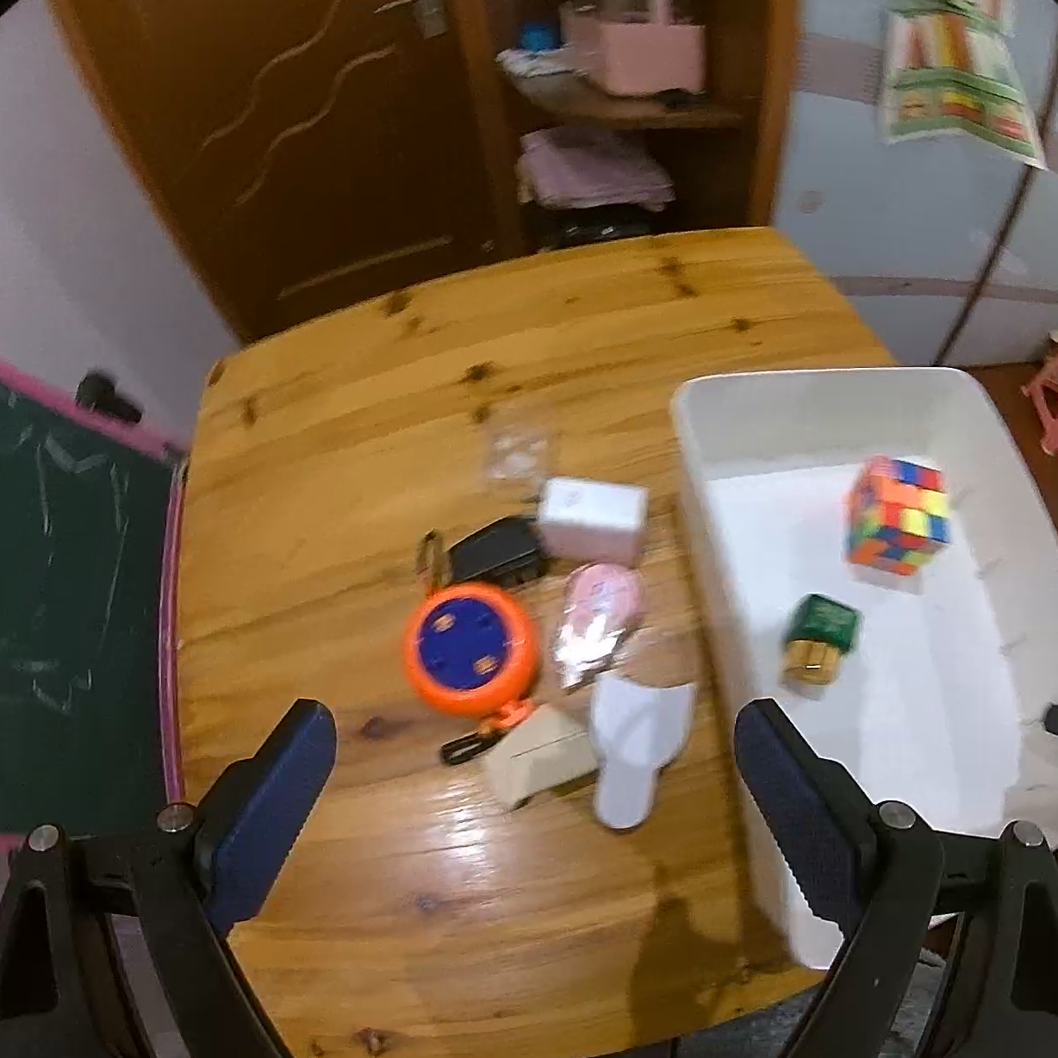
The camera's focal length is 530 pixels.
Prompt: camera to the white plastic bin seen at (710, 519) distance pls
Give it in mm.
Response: 248 millimeters

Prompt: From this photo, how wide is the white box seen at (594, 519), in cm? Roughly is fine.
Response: 6 centimeters

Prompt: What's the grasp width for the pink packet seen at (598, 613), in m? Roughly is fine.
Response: 0.04 meters

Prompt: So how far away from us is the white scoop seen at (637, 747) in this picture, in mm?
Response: 268 millimeters

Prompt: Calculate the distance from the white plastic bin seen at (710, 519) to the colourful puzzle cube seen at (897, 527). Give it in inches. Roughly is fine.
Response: 5 inches

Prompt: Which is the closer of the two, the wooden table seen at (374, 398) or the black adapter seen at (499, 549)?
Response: the black adapter

